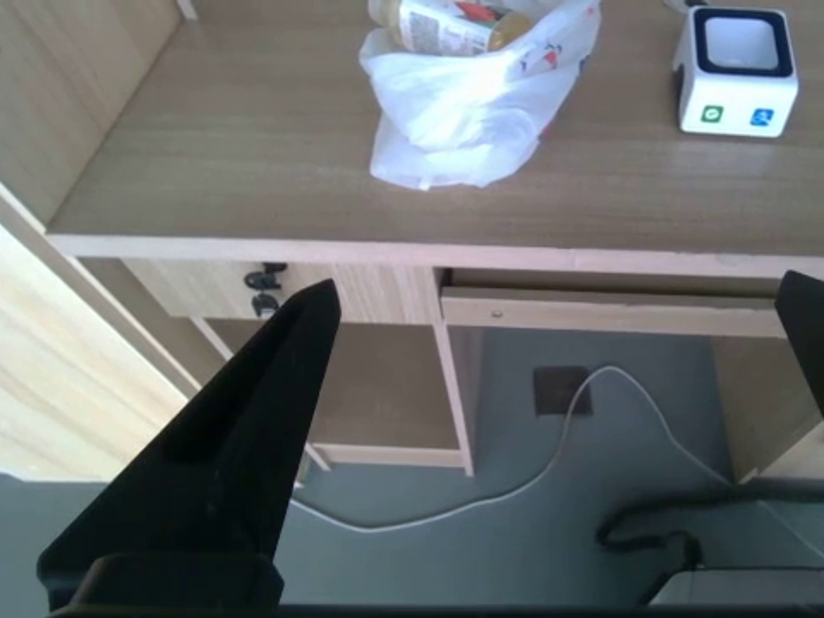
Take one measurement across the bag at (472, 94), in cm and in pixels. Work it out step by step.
Actual span ≈ 14.5 cm
Edge pixels: (379, 100), (570, 88)
Span in pixels = √((570 − 379)² + (100 − 88)²) = 191 px
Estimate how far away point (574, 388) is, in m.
1.139
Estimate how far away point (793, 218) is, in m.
0.467
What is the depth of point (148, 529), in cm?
7.2
